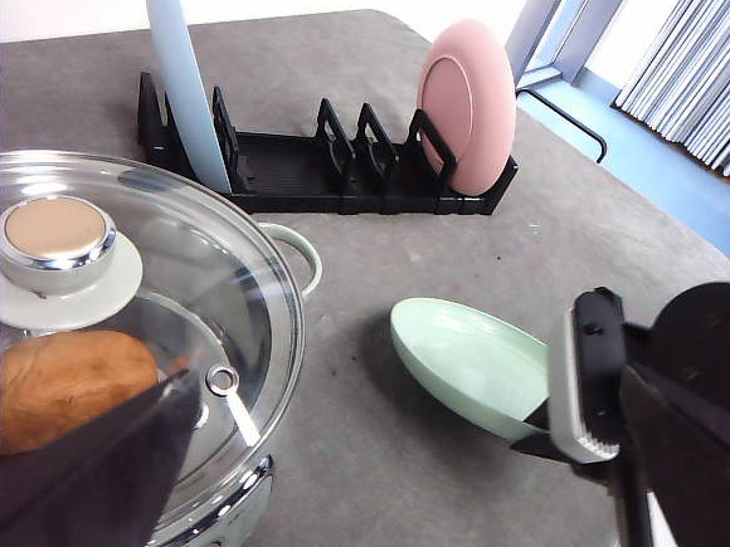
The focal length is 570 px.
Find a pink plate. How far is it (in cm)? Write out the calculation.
Pixel: (467, 97)
Edges: (442, 32), (500, 173)
Size in the image = sqrt((500 - 442)^2 + (173 - 32)^2) = 152 px
Actual size ≈ 17.4 cm
Distance from the camera = focal length * actual size / size in the image = 570 * 17.4 / 152 = 65.2 cm
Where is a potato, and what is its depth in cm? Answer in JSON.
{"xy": [62, 380], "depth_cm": 30.0}
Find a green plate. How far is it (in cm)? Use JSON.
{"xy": [478, 364], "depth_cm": 53.5}
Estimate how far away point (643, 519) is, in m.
0.25
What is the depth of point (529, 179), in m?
0.85
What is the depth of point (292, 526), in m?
0.39
